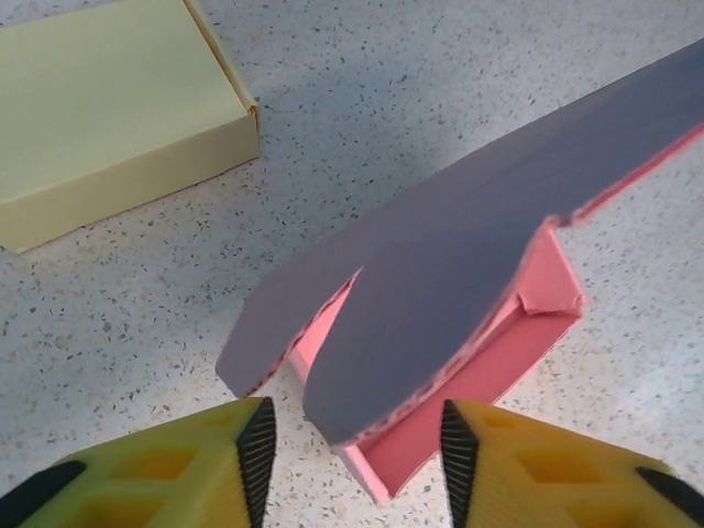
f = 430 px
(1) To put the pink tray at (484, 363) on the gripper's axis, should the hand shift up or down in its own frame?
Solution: down
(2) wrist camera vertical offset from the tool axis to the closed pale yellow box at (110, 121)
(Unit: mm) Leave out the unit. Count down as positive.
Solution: -38
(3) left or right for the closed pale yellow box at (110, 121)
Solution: left
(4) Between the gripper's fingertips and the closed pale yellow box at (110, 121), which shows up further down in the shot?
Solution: the gripper's fingertips
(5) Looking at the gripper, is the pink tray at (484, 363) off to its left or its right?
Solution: right
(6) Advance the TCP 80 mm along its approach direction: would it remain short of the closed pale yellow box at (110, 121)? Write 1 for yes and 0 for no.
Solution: 1
